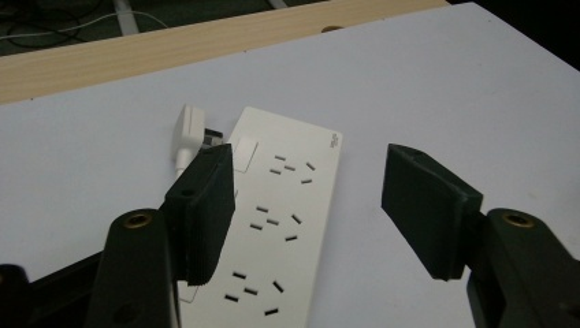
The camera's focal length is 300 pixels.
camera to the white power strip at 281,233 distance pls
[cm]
The camera is 19.0 centimetres from the white power strip at 281,233.
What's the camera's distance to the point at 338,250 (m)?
Around 0.212 metres.
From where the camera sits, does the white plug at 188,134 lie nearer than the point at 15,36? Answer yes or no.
yes
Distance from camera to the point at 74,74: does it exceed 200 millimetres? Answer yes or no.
yes
